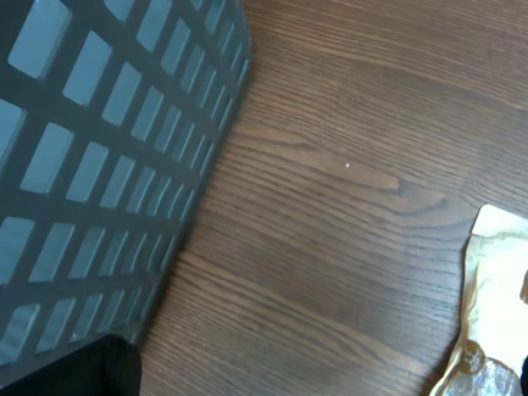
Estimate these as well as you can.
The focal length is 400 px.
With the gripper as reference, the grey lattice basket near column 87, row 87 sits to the left.
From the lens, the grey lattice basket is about 150 millimeters away.
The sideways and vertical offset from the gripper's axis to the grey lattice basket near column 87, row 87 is 89 millimeters to the left and 52 millimeters up.
